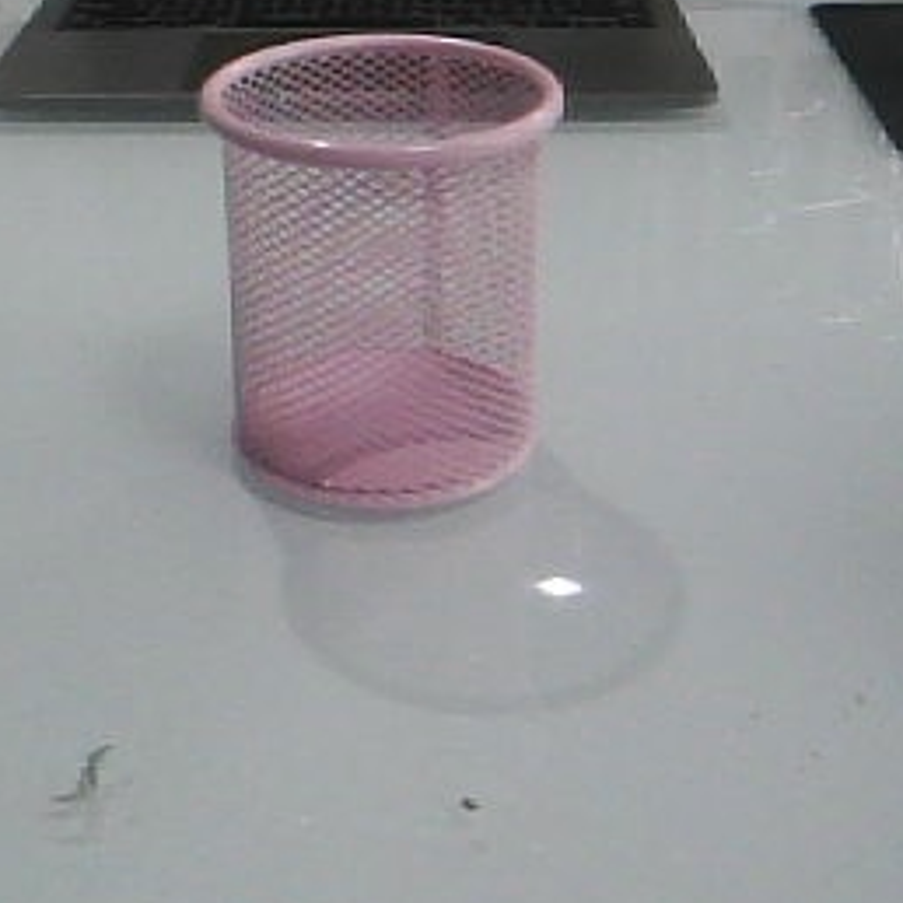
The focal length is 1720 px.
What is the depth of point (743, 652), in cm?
38.4
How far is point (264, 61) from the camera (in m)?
0.45
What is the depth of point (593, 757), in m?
0.35
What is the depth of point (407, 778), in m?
0.35
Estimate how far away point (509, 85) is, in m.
0.45
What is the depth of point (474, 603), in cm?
40.2
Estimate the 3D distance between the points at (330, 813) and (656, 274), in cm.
27.0
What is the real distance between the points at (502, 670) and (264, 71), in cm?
16.9
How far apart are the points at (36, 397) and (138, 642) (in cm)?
12.4
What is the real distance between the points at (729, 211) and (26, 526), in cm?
29.3
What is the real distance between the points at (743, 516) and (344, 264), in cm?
12.1
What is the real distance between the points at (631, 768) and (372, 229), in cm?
13.3
